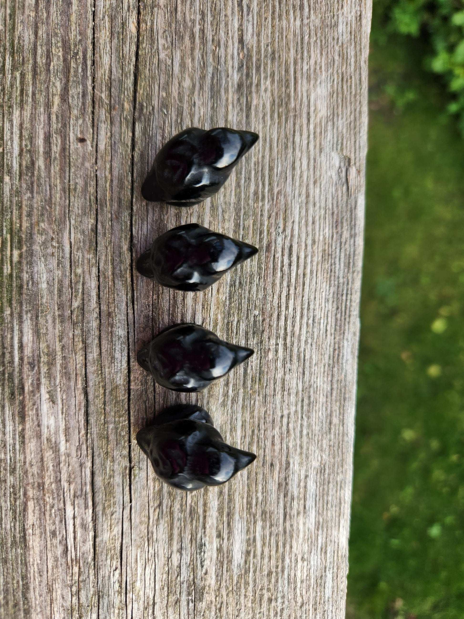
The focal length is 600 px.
Measure the width of the carved crow figurine at pixel 192,257 from the image. Answer in mm.
=> 21 millimeters.
What's the real length of the carved crow figurine at pixel 192,257, longest dimension in mm?
=> 38 millimeters.
Tell me how far into the scene the carved crow figurine at pixel 192,257 sits, measured from the camera. Answer in mm.
=> 185 millimeters.
